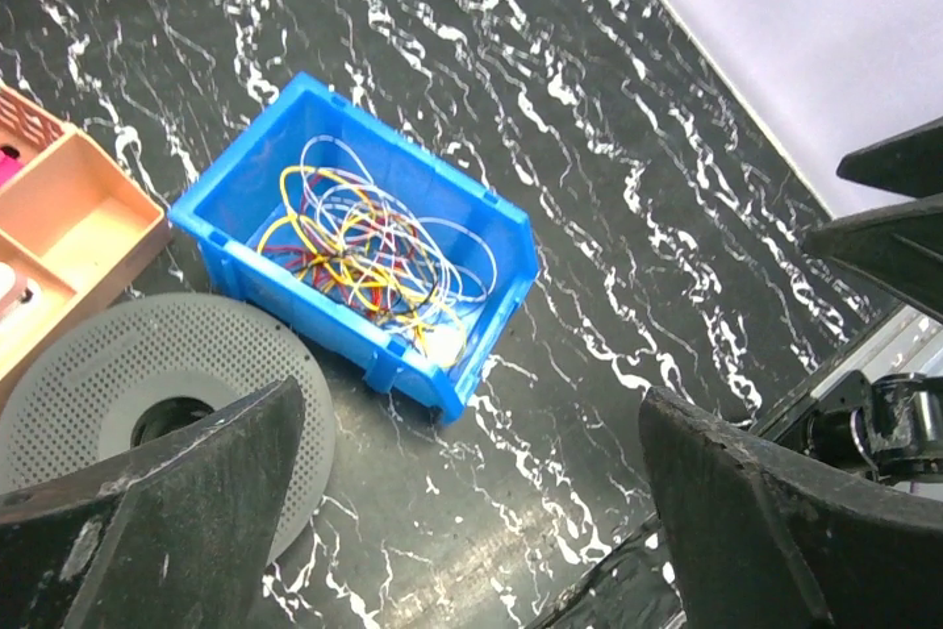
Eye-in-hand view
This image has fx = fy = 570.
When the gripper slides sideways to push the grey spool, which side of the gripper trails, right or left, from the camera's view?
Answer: Right
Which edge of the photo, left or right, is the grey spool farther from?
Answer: Right
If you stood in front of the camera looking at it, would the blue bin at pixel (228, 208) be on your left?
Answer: No
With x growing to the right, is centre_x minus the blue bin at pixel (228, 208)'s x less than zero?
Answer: No
